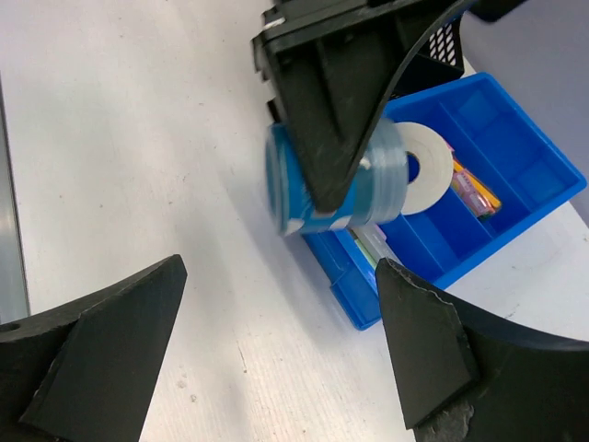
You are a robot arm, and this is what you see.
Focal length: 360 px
The range from the camera to the spot at <443, 282> is 31.9 cm.
Measured from the camera, the white tape roll @ <428, 166> is 40.7 cm away.
The camera sees the blue tray @ <489, 181> at a depth of 45.2 cm.
The estimated depth of the spot at <546, 20> from the camera is 52.8 cm.
